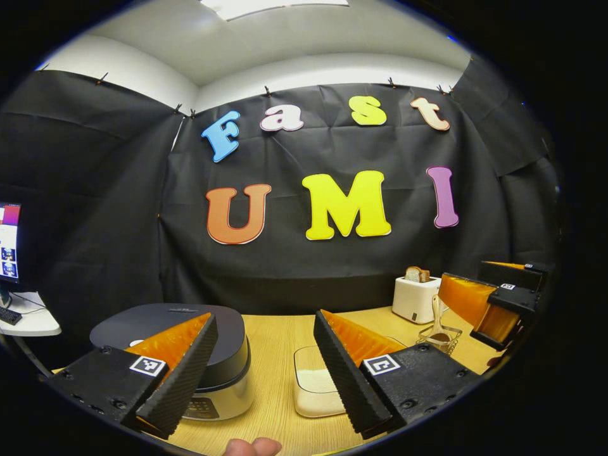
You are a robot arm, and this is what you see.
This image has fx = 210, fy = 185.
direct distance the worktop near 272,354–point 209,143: 1153 millimetres
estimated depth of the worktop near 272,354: 422 millimetres
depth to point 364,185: 749 millimetres
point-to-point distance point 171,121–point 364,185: 1208 millimetres
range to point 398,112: 746 millimetres
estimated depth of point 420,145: 708 millimetres
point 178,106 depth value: 913 millimetres
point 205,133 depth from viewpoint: 964 millimetres
